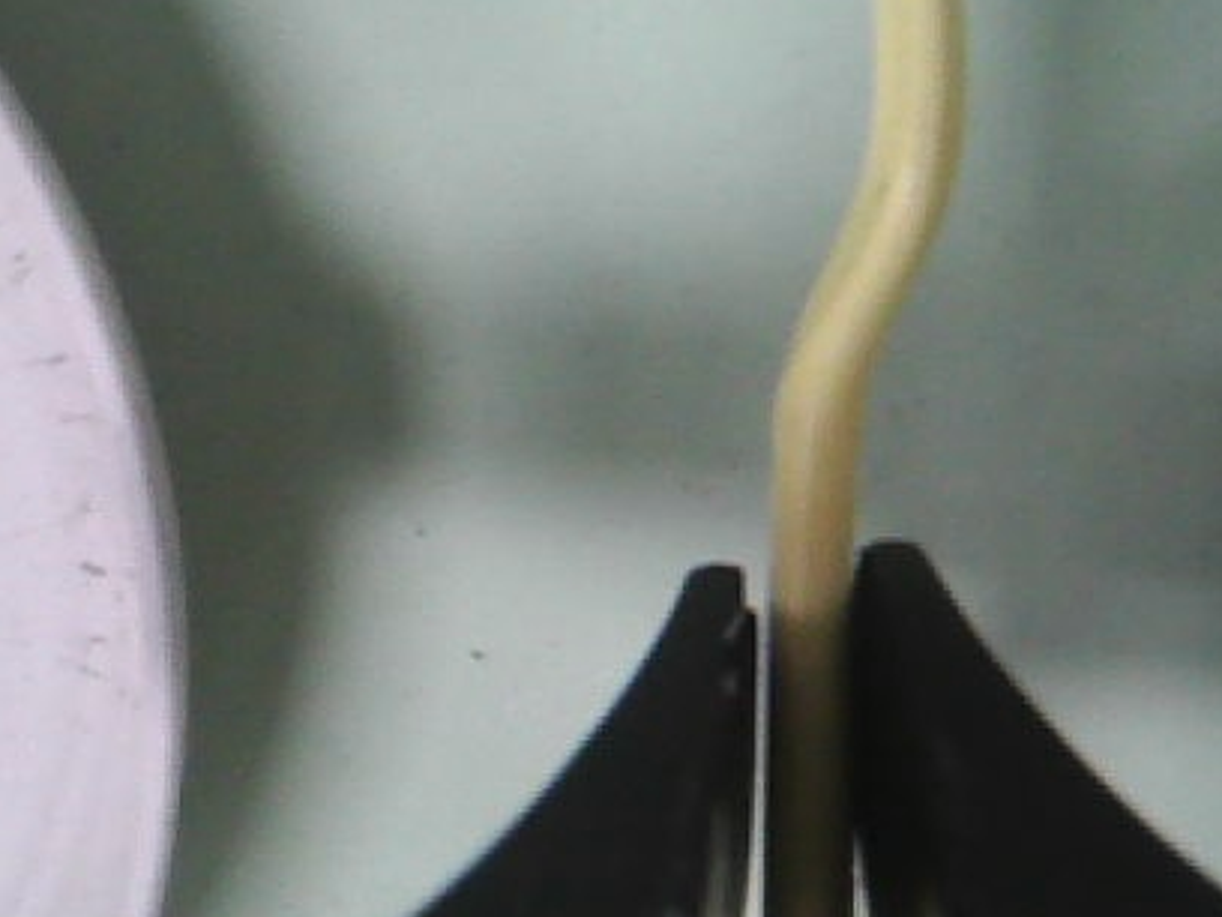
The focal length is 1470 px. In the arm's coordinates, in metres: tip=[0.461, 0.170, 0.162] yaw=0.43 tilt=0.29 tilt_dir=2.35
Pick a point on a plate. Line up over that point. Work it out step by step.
Plate: pixel (10, 540)
Spot straight below the gripper: (869, 534)
Gap right in the image ≈ -0.087 m
Gap up in the image ≈ 0.002 m
Image right, in the arm's axes = (cos(yaw), sin(yaw)) = (cos(0.43), sin(0.43)) = (0.909, 0.417)
Image up, in the arm's axes = (-sin(yaw), cos(yaw)) = (-0.417, 0.909)
Move = gap right × image right + gap up × image up = -0.087 × (0.909, 0.417) + 0.002 × (-0.417, 0.909) = (-0.080, -0.034) m
New position = tip + move = (0.461, 0.170) + (-0.080, -0.034) = (0.381, 0.136) m
Length of the move = √((-0.080)² + (-0.034)²) = 0.087 m
Lined up to begin with (within 0.02 m)? 0.087 ≥ 0.02, so no
